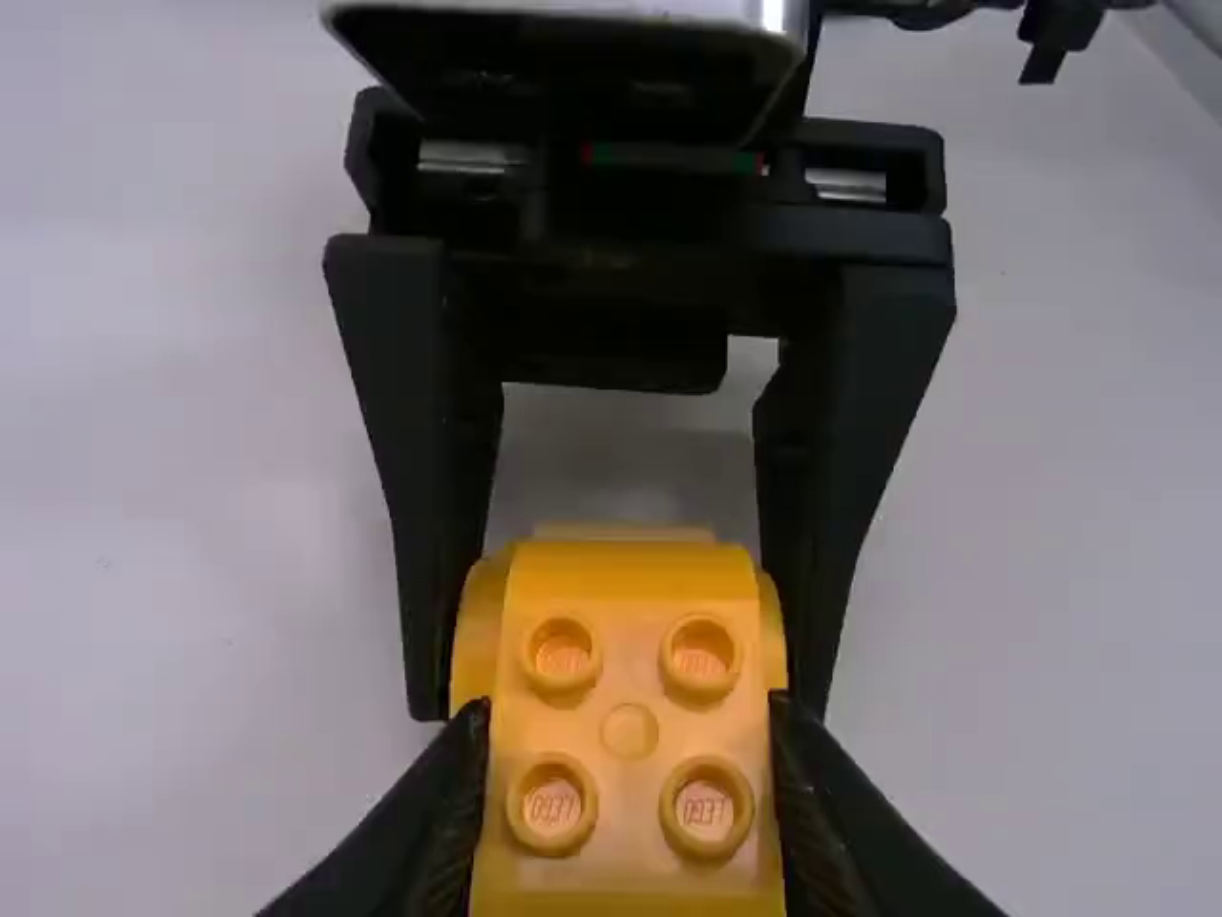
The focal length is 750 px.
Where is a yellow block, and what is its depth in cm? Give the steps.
Pixel: (625, 660)
Edge pixels: (491, 727), (766, 727)
Span in pixels = 766 - 491 = 275 px
Physical span ≈ 3.1 cm
Depth = focal length × physical span / span in pixels = 750 × 3.1 / 275 = 8.5 cm
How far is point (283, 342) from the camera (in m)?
0.205
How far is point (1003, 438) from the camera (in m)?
0.198
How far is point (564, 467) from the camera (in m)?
0.184
